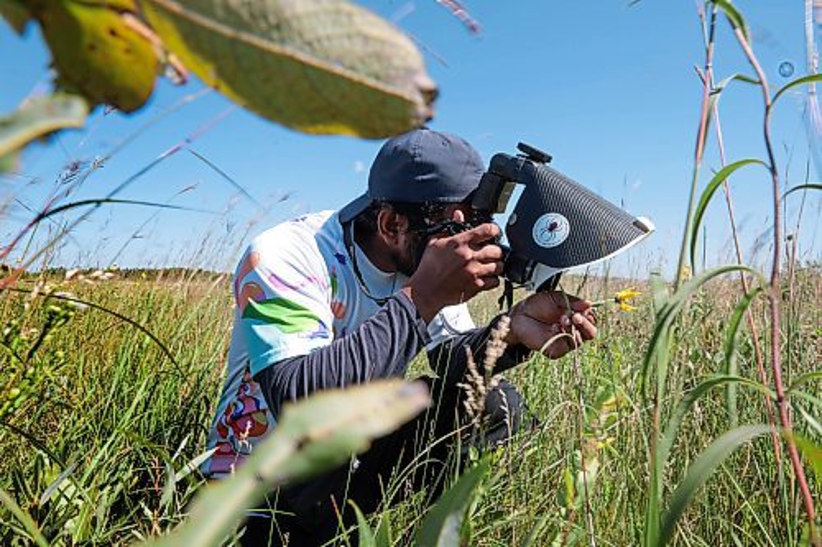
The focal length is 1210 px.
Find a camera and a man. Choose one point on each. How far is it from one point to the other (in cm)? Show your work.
Camera: at (549, 219), depth ≈ 193.3 cm
Man: at (375, 329), depth ≈ 206.9 cm
Difference in the image plane ≈ 33.5 cm
Depth difference = 206.9 - 193.3 = 13.6 cm
Distance = √(difference in the image plane² + depth difference²) = √(33.5² + 13.6²) = 36.2 cm
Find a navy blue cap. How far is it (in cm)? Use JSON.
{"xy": [420, 171], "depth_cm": 222.3}
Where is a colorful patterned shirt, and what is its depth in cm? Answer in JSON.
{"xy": [296, 321], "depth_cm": 207.3}
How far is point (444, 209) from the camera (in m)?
2.23
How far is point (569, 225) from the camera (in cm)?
191.2
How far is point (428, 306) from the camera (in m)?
2.11
